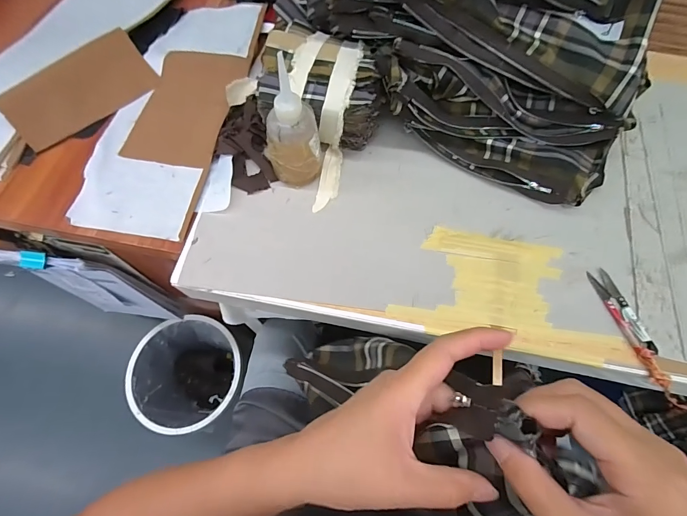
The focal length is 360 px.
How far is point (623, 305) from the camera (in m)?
0.40
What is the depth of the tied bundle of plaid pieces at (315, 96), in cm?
49.4
